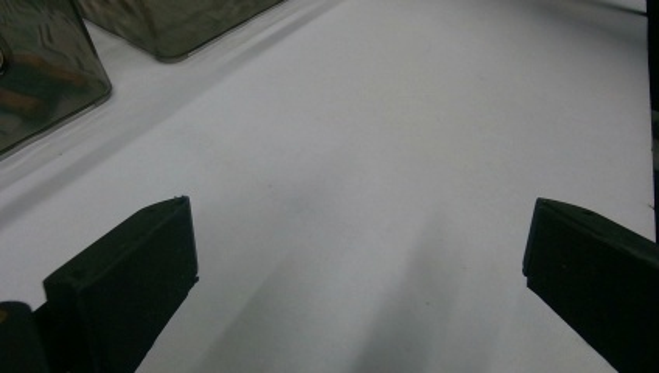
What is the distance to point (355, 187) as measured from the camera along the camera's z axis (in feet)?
0.52

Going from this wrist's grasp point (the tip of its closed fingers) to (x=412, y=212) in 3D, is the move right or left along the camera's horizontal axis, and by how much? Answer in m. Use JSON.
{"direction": "right", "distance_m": 0.028}

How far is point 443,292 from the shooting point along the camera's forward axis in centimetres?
13.3

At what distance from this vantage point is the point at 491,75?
23.0cm

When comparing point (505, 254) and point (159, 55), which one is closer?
point (505, 254)

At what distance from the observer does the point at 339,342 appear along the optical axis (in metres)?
0.12

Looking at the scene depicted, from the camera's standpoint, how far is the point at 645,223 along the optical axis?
16.8 centimetres

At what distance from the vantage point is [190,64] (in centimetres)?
19.7

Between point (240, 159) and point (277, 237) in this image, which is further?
point (240, 159)

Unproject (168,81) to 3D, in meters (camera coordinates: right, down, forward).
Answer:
(-0.089, -0.058, 0.186)

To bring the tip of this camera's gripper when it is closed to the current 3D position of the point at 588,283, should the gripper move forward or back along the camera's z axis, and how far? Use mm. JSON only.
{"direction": "back", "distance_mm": 44}

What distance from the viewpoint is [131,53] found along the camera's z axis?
197 mm

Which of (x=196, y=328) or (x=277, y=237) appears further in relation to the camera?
(x=277, y=237)

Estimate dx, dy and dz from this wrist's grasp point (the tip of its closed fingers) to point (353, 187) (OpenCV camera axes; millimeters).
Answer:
(2, -7, 45)

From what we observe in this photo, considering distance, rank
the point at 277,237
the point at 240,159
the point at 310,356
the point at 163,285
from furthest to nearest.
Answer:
the point at 240,159, the point at 277,237, the point at 310,356, the point at 163,285

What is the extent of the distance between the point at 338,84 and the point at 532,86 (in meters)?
0.14

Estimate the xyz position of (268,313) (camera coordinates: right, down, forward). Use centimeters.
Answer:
(-2.2, 4.5, 12.0)

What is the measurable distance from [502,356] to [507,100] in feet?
0.52

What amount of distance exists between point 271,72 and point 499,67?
16.0 cm

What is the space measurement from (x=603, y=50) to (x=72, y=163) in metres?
0.37

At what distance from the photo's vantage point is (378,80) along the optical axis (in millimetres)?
211

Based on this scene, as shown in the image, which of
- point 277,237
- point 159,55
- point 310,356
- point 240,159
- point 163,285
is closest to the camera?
point 163,285

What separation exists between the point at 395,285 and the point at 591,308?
71mm

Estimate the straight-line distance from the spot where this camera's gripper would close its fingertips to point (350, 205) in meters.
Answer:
0.04

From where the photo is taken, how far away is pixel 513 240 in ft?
0.50

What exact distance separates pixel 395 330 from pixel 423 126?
113 mm

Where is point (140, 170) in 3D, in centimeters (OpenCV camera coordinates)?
(-8.4, -0.7, 15.0)
